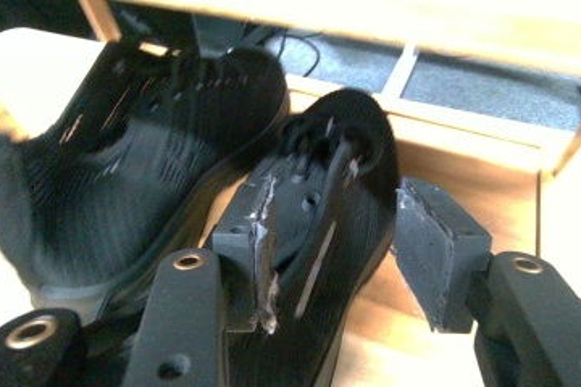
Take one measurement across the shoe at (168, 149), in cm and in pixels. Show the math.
Physical size ≈ 22.2 cm
Endpoints: (2, 249), (285, 80)
Size in pixels = sqrt((285 - 2)^2 + (249 - 80)^2) = 330 px
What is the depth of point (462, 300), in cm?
7.9
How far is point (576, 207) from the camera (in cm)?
25.5
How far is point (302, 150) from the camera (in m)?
0.189
